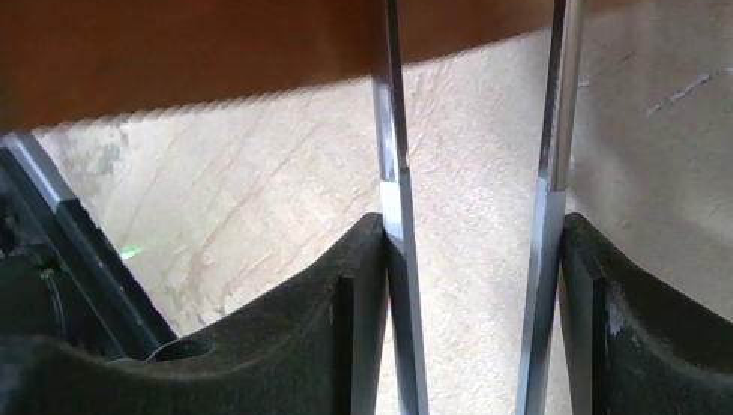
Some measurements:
Okay, the point at (715,15) versus the point at (147,209): which one's closer to the camera? Answer in a sentence.
Comparing how far the point at (715,15) and the point at (147,209) are from the camera, the nearer is the point at (715,15).
Okay, the point at (436,263) versus the point at (700,176): which one's closer to the camera? Answer in a sentence.
Comparing how far the point at (436,263) and the point at (700,176) are from the camera, the nearer is the point at (700,176).
Okay, the point at (684,310) versus the point at (93,167): which one's closer to the camera? Answer in a sentence.
Comparing how far the point at (684,310) and the point at (93,167) are from the camera, the nearer is the point at (684,310).
what is distance of the point at (227,283) to the camera
Answer in a sentence.
Relative to the camera, the point at (227,283) sits at a depth of 11.5 in.
Give me the direct distance from the point at (93,167) to the point at (715,15). Answer in a sentence.
The actual distance between the point at (93,167) and the point at (715,15) is close to 12.2 in.
